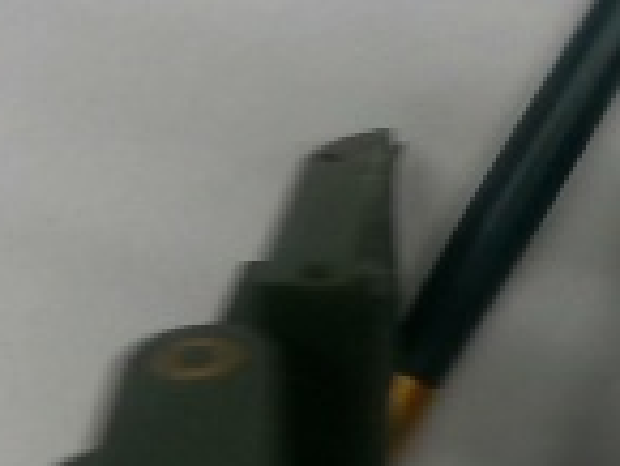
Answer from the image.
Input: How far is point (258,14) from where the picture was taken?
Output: 0.107m.
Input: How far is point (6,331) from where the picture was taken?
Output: 0.117m.
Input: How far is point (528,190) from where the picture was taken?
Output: 0.103m.
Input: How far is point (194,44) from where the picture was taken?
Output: 0.109m.
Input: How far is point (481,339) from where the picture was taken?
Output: 0.108m.
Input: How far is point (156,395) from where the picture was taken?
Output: 0.068m.
